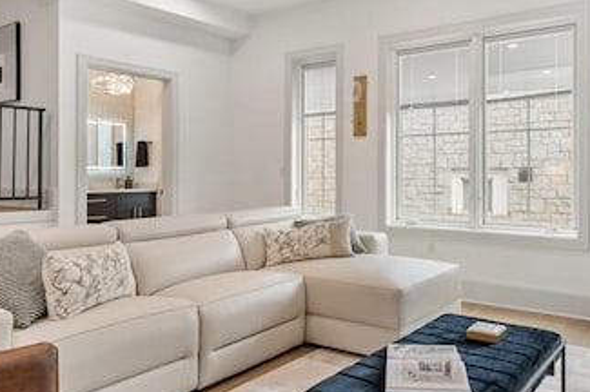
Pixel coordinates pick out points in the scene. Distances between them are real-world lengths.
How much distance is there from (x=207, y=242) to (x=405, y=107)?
8.45 ft

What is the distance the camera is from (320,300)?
3439mm

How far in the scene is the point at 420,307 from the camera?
3264 millimetres

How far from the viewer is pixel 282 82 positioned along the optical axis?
6120mm

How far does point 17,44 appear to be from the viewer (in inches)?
222

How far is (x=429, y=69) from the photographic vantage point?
16.6 feet

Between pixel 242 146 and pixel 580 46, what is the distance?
392 cm

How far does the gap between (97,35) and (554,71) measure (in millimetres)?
4273

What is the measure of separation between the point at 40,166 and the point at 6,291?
3177mm

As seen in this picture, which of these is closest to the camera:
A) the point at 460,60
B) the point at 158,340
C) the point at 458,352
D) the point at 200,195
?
the point at 458,352

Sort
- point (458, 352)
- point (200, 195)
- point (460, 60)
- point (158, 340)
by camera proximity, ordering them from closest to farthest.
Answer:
point (458, 352)
point (158, 340)
point (460, 60)
point (200, 195)

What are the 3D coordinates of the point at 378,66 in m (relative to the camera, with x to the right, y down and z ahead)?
(0.86, -1.31, 5.26)

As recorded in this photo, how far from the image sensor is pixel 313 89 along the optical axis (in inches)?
239

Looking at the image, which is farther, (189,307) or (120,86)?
(120,86)

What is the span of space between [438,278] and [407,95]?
92.2 inches

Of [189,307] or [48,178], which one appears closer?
[189,307]

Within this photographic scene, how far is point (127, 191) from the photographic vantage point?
24.4 feet

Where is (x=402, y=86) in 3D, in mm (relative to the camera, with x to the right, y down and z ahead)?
(1096, -1109, 5251)

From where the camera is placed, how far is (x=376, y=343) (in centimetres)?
318

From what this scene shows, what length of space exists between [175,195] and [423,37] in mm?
3196

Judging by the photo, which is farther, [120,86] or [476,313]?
[120,86]

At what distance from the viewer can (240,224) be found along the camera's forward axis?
13.7ft

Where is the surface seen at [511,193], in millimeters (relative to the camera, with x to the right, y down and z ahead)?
(1925, -25, 4543)
